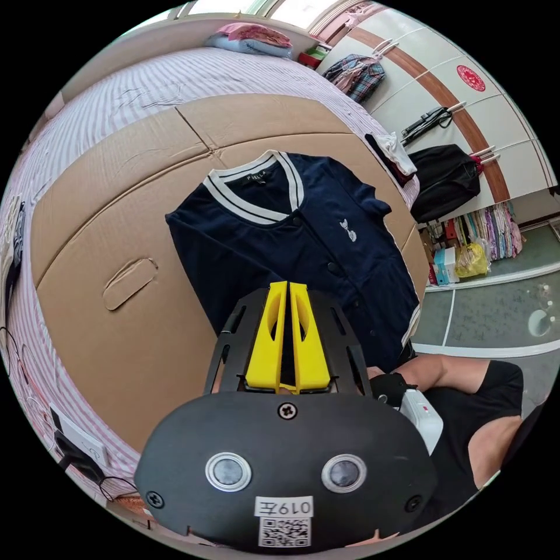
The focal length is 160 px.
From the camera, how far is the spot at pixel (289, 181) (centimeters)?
42.0 cm
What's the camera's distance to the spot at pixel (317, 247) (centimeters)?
41.1 cm
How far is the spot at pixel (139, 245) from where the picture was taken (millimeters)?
263 mm
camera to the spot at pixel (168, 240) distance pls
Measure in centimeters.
29.2 cm
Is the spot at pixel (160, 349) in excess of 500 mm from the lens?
no
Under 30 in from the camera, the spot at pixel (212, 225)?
yes
